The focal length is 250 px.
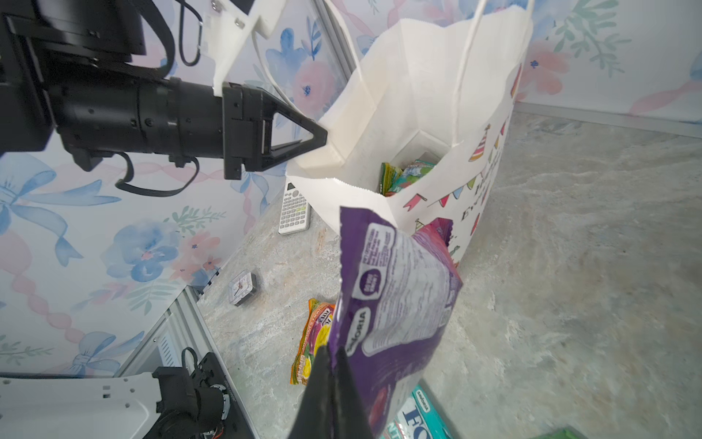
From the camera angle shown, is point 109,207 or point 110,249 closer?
point 109,207

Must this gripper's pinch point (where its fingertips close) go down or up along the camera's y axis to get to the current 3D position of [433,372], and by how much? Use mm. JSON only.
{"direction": "down", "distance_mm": 148}

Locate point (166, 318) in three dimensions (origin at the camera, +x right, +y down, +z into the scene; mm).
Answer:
(-429, 242, 640)

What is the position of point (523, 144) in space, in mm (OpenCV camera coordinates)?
(332, -121, 425)

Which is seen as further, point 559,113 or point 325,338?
point 559,113

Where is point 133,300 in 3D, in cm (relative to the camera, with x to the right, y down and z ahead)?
(-47.6, 18.3, 59.0)

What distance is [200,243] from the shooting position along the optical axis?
2.105 feet

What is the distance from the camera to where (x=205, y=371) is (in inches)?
19.56

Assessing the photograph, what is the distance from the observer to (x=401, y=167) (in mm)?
413

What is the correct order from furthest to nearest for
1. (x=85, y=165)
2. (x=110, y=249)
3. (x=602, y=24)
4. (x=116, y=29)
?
(x=110, y=249) → (x=602, y=24) → (x=85, y=165) → (x=116, y=29)

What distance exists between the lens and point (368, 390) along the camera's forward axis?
0.100 m

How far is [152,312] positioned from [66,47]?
0.654 m

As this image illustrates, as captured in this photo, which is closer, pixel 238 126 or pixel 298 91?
pixel 238 126

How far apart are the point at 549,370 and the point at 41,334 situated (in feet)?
2.874

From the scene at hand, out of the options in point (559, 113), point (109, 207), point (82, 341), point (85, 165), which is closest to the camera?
point (85, 165)

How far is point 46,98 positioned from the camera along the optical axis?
0.160m

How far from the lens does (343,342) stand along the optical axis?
0.086 meters

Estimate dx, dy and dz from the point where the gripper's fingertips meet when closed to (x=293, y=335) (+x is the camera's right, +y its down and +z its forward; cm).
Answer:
(-7.2, 15.2, 36.4)

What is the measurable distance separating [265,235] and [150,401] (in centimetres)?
35.0

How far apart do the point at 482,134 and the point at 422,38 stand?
0.138 meters

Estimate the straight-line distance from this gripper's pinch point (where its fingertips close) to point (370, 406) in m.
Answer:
0.031

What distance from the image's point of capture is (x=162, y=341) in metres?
0.606

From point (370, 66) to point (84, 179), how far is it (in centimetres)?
52.6

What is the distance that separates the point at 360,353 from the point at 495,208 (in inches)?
15.89

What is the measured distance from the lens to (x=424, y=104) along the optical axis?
330 millimetres

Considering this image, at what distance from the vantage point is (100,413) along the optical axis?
28.9 cm

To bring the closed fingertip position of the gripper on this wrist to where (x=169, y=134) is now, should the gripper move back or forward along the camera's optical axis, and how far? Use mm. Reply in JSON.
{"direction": "forward", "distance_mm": 96}
